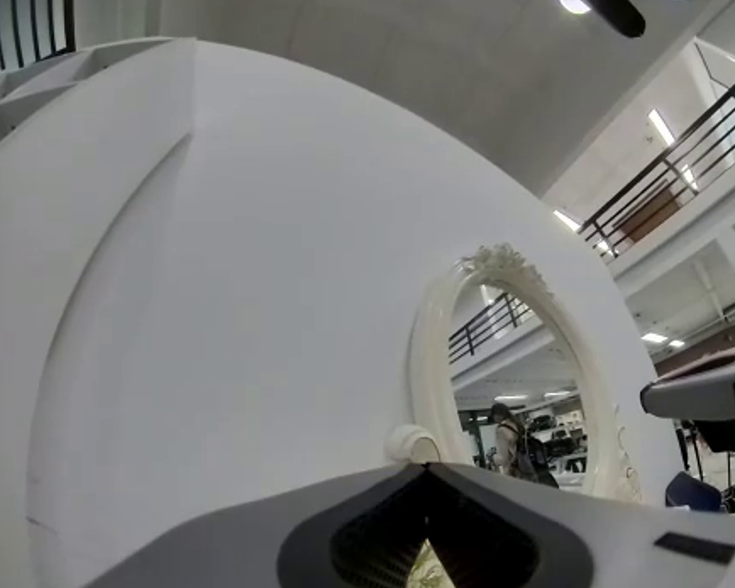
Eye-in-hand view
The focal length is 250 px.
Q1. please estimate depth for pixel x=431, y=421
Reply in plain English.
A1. I'd say 12.5 inches.

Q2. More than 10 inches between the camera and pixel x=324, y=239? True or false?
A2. True

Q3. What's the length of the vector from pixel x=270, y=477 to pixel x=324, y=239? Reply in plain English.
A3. I'd say 16.3 inches.

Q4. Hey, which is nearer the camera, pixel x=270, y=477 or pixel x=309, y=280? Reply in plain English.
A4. It looks like pixel x=270, y=477 is nearer.

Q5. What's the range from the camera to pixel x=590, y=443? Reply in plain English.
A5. About 16.1 inches from the camera.

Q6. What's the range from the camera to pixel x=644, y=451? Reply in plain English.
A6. Approximately 15.4 inches.

